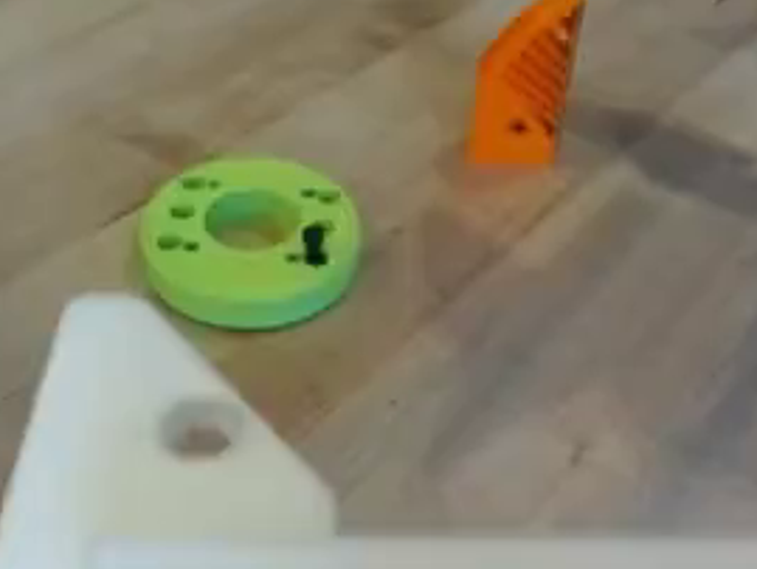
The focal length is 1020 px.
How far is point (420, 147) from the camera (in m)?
0.490
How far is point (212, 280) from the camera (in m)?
0.385
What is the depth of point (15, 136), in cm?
48.5
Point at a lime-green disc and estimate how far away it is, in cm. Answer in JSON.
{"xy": [249, 221], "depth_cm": 43.1}
